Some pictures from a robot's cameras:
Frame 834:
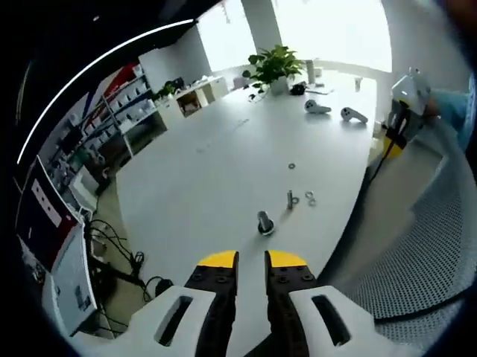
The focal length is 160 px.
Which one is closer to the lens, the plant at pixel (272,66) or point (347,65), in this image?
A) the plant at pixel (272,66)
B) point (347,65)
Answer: A
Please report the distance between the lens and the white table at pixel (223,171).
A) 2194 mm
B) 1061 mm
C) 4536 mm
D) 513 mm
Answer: D
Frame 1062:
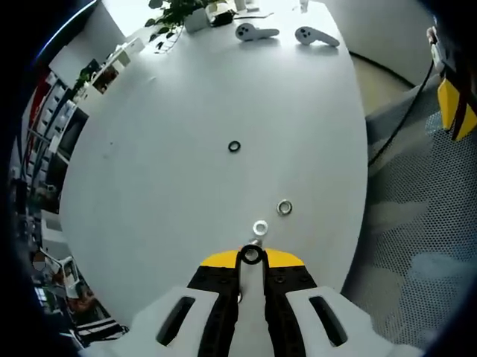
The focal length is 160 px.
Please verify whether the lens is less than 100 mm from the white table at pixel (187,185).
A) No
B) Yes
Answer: A
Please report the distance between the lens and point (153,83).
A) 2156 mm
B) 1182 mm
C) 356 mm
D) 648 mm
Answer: C
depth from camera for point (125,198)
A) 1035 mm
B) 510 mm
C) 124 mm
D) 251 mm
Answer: D
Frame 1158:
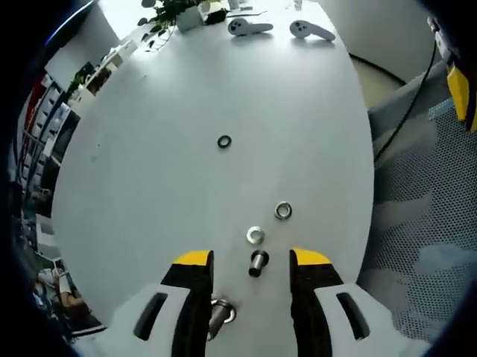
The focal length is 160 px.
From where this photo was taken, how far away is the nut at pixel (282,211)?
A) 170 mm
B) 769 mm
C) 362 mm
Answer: A
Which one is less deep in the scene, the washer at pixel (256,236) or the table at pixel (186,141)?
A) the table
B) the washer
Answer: B
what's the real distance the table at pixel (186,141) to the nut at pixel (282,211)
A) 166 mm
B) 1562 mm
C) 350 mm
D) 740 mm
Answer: A
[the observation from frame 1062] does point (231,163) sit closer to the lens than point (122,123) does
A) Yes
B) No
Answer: A
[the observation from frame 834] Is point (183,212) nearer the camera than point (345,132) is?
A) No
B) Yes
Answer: B
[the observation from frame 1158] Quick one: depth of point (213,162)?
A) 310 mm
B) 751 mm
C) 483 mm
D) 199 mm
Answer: D
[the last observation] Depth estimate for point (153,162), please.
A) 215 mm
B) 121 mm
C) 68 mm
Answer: A
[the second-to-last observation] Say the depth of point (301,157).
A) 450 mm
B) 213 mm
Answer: B
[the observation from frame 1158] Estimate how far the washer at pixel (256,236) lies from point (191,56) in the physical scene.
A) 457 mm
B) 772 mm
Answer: A
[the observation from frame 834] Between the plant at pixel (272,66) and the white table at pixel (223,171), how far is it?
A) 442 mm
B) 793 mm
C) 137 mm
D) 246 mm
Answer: B
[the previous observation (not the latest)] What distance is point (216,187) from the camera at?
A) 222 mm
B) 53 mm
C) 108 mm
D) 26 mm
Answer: A
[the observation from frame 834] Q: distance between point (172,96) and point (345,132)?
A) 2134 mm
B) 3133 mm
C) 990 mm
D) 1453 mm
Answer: B
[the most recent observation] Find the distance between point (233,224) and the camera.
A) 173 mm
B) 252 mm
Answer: A
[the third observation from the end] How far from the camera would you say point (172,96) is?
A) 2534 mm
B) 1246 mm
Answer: A
